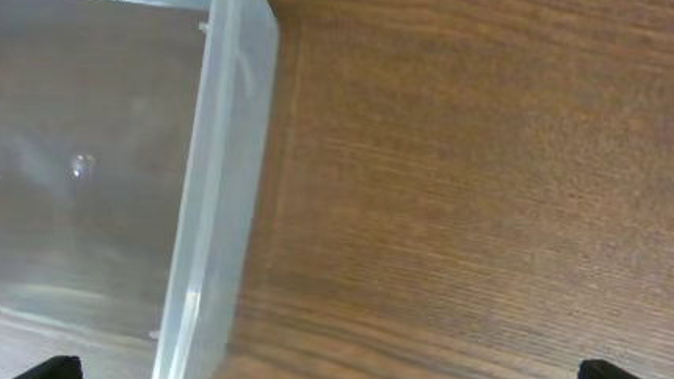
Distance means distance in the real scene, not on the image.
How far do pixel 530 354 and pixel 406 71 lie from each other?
134mm

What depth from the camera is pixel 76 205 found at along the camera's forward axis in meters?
0.242

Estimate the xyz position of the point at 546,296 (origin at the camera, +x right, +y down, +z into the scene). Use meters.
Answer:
(0.090, 0.046, 0.219)

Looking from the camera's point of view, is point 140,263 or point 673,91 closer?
point 673,91

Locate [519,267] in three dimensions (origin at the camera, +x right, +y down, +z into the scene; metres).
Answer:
(0.078, 0.033, 0.220)

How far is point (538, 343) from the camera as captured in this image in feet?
0.721

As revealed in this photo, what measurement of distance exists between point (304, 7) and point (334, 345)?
0.154 m

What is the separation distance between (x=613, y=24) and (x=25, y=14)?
27.0 centimetres

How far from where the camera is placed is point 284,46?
0.231 metres

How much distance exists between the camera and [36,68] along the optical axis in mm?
243

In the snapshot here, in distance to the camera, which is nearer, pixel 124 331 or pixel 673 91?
pixel 673 91

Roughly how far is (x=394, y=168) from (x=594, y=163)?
84 millimetres

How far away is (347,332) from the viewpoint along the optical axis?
229mm

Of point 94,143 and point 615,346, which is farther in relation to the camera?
point 94,143

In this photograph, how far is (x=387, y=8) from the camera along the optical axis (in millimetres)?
227

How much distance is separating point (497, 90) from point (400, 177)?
0.184 feet

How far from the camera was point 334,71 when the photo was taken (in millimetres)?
229

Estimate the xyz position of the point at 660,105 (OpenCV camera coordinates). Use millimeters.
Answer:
(135, -35, 215)

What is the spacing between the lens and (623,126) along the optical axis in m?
0.216

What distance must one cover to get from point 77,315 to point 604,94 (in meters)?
0.261

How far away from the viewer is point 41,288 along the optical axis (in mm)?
244
